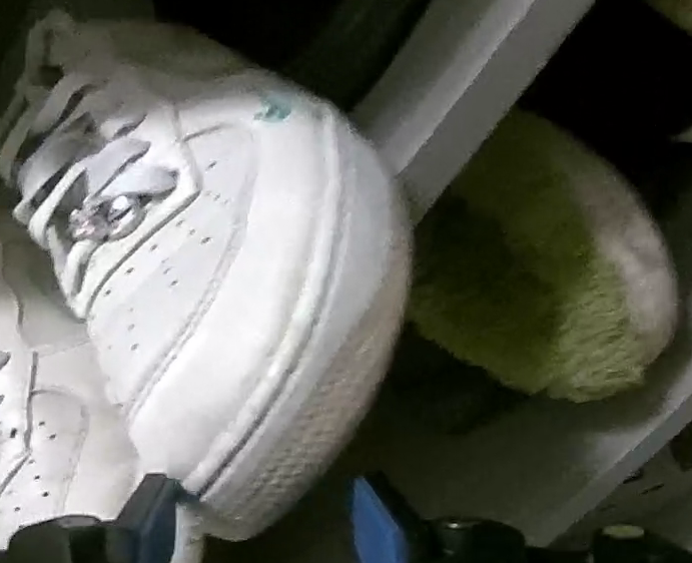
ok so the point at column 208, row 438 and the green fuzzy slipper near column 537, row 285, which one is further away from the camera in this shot green fuzzy slipper near column 537, row 285
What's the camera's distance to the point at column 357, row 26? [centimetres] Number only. 26.5
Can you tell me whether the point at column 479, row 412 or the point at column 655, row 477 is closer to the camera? point at column 479, row 412
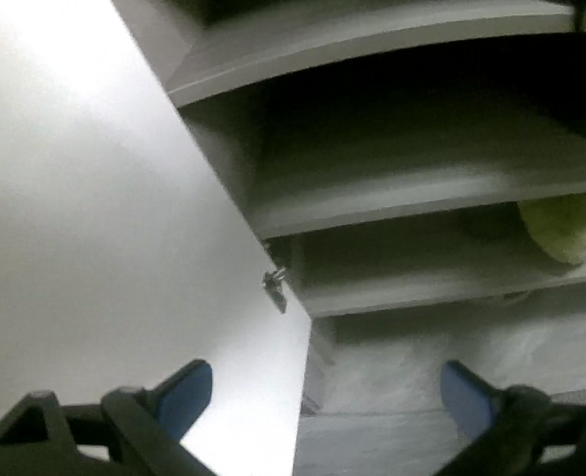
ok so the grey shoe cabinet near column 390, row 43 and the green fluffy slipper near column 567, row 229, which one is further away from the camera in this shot green fluffy slipper
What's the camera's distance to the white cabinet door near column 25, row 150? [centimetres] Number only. 19.1
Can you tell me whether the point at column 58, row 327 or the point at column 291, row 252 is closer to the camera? point at column 58, row 327
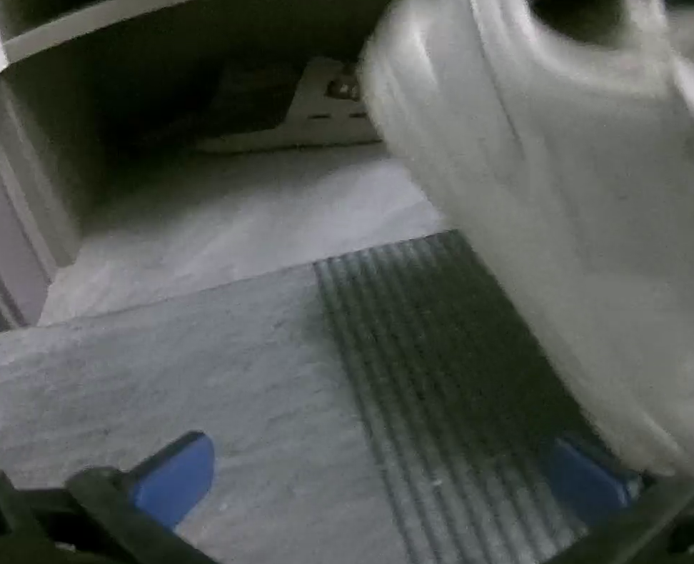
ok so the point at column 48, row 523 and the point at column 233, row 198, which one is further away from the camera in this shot point at column 233, row 198
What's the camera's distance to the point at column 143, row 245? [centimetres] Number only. 41.4
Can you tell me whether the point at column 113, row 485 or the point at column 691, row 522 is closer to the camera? point at column 691, row 522
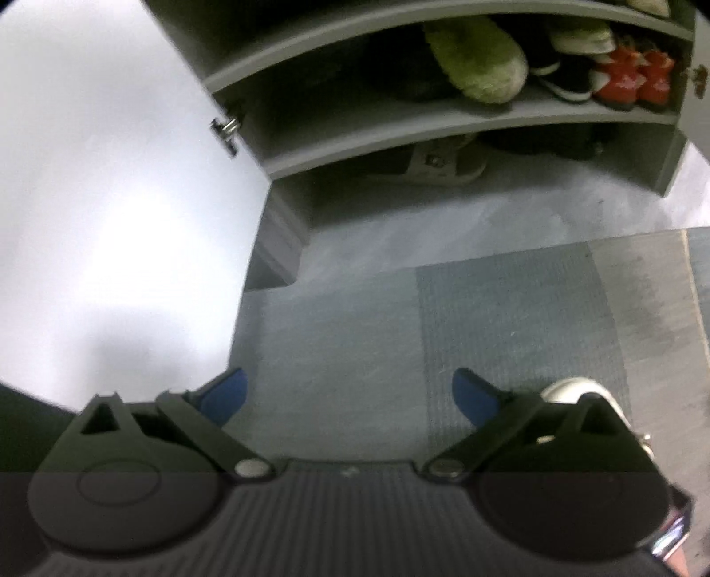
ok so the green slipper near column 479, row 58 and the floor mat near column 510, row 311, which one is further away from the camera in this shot floor mat
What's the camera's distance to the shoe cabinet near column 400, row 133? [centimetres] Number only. 41.5
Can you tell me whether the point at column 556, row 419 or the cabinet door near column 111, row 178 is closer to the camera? point at column 556, row 419
